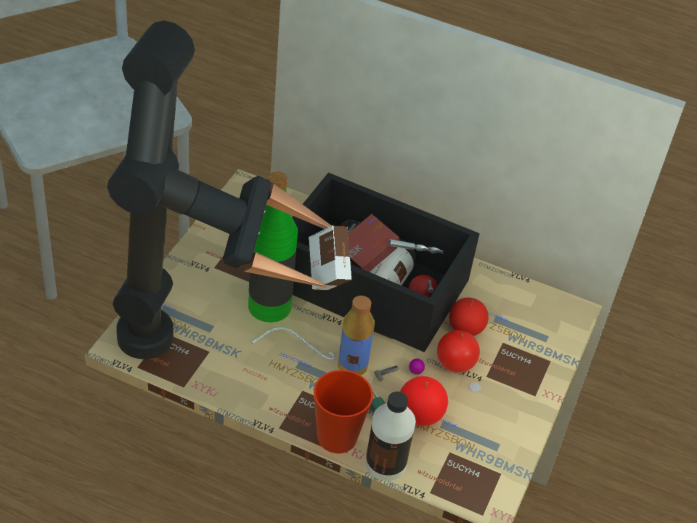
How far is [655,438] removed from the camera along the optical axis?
299.5cm

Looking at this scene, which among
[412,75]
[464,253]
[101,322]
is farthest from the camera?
[101,322]

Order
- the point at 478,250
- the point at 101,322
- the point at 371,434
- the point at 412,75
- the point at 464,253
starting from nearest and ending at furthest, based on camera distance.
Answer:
the point at 371,434 → the point at 464,253 → the point at 412,75 → the point at 478,250 → the point at 101,322

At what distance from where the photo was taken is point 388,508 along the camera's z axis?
2.781 meters

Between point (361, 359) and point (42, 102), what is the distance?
4.530 ft

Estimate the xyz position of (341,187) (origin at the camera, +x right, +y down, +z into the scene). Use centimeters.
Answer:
(-1.2, -13.5, 217.5)

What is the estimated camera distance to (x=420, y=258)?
2.199 metres

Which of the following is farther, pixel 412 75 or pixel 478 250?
pixel 478 250

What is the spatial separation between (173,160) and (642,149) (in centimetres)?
91.6

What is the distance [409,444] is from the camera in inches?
72.00

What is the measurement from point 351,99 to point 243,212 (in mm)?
737

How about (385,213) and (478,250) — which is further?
(478,250)

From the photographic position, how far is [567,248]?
2363 mm

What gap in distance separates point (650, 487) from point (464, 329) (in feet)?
3.514

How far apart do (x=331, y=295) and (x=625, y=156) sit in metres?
0.590

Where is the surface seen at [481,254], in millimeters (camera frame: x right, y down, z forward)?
(273, -14, 2471)

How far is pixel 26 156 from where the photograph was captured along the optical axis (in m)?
2.832

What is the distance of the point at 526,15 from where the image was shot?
4270 millimetres

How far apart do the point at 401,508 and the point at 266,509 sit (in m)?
0.313

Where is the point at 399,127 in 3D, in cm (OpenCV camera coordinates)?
(10.0, -26.2, 234.5)

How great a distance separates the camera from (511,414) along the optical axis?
198.6 centimetres

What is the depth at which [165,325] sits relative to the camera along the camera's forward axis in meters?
2.008

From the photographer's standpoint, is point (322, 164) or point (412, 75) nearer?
point (412, 75)
